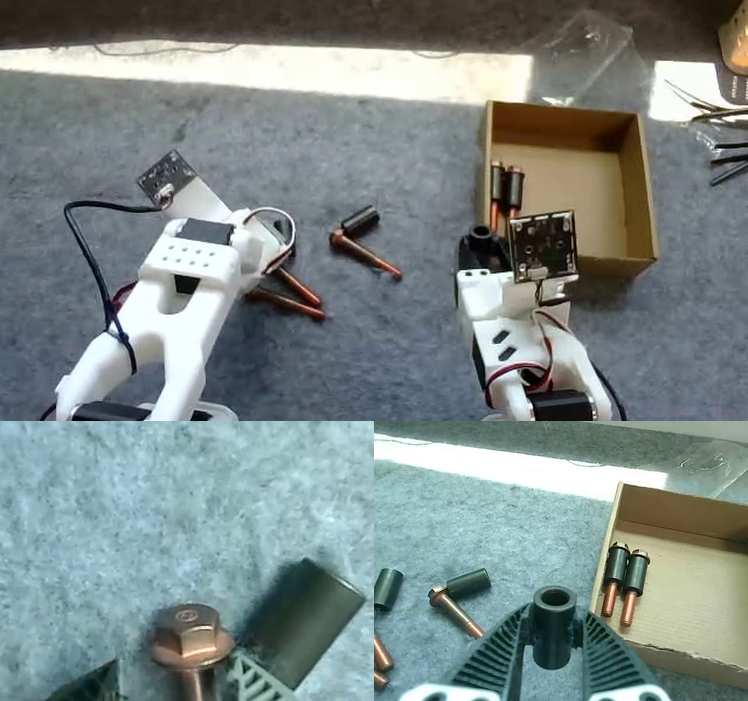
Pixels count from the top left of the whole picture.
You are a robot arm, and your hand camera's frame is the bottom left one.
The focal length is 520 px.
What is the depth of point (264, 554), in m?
0.131
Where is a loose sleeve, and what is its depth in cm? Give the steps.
Pixel: (303, 619)
Endpoints: (267, 594), (331, 645)
Apparent size = sqrt((331 - 267)**2 + (645 - 594)**2) = 82 px
Real size ~ 2.0 cm
Distance = focal length * real size / apparent size = 520 * 2.0 / 82 = 12.7 cm
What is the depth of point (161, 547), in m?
0.126
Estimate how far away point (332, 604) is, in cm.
12.4
